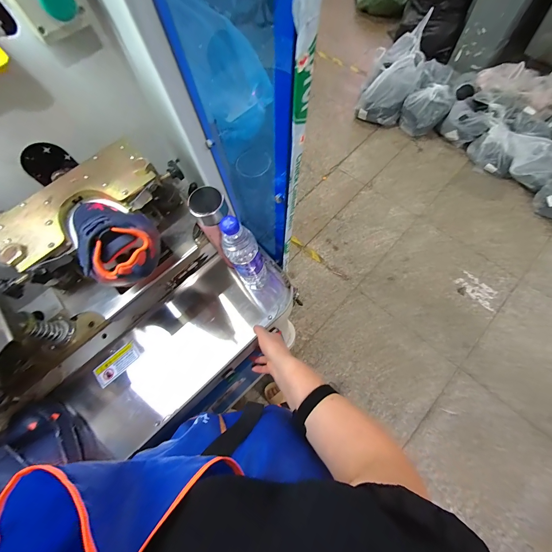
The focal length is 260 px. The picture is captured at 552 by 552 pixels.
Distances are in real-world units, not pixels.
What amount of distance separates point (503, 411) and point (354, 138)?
1.782m

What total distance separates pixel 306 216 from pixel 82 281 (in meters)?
1.304

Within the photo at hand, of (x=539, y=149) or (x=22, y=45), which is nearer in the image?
(x=22, y=45)

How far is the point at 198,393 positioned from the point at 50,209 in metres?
0.432

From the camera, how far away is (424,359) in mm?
1252

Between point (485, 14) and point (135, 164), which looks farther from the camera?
point (485, 14)

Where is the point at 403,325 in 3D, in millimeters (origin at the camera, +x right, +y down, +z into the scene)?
(653, 255, 1312)

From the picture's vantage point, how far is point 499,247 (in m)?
1.467

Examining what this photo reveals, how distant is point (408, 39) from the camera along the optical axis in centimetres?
183.4

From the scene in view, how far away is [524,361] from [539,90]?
1.702 metres

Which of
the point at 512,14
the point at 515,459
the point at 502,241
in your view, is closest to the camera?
the point at 515,459

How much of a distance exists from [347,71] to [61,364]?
8.444 feet

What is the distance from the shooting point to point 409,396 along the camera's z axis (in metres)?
1.208

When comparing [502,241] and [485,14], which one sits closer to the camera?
[502,241]

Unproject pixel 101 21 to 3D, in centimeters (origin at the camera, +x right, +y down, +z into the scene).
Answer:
(-27.0, -39.3, 39.6)

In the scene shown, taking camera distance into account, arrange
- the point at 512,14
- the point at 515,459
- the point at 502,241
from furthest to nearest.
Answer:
the point at 512,14
the point at 502,241
the point at 515,459

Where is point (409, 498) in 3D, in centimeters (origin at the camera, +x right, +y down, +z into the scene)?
(10.2, 17.0, 19.6)

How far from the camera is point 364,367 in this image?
4.122 feet

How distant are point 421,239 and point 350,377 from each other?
0.886 meters

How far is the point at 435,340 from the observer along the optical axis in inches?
50.32

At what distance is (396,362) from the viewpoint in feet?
4.123

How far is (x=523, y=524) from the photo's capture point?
1.003m

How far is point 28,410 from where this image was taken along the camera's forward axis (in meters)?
0.521
